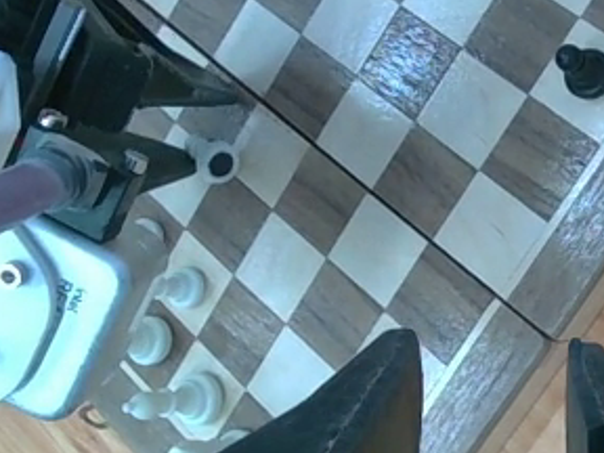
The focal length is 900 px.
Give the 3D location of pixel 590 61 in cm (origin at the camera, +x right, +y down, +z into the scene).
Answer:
(8.8, -5.1, 26.5)

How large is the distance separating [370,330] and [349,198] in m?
0.047

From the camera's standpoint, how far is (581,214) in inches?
10.66

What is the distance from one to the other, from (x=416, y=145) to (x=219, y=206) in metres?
0.088

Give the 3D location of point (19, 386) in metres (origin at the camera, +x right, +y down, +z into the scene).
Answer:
(-0.055, 0.033, 0.202)

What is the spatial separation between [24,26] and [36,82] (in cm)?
1.6

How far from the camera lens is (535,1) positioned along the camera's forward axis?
287 millimetres

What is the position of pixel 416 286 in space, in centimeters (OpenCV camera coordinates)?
(3.9, 2.0, 30.5)

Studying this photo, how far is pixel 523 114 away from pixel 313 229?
0.293ft

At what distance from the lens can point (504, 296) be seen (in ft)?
0.933

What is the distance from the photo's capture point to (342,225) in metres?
0.325

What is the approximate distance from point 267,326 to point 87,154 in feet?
0.484

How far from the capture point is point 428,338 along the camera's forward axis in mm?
300

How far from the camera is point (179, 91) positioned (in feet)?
1.034

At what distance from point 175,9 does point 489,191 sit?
6.35 inches

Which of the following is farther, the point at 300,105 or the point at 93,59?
the point at 300,105

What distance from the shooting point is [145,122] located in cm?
38.4

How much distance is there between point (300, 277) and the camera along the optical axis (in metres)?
0.335

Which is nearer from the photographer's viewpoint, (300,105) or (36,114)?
(36,114)

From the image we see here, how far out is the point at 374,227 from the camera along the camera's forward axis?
317mm
